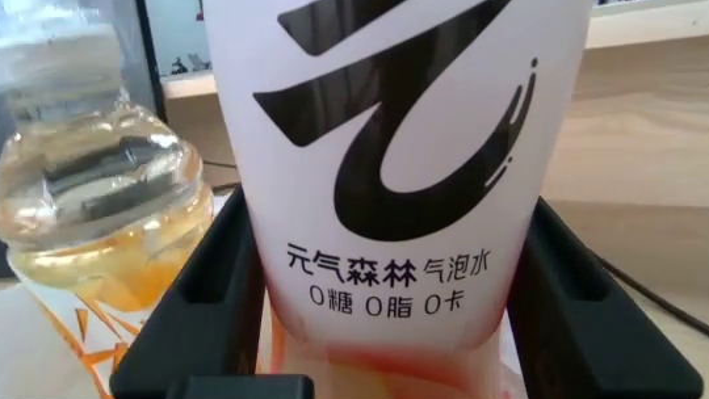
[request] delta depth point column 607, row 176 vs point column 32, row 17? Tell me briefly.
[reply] Around 27.8 cm deeper.
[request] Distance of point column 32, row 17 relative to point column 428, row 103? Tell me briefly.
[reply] Around 12.9 cm, point to point.
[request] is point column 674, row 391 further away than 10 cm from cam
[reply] No
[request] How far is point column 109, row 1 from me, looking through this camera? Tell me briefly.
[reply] Looks like 46.8 cm.
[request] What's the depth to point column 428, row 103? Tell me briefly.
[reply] 6.2 cm from the camera.
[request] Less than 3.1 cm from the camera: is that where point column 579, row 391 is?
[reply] No
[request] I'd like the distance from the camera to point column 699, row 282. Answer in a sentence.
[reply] The depth is 29.9 cm.
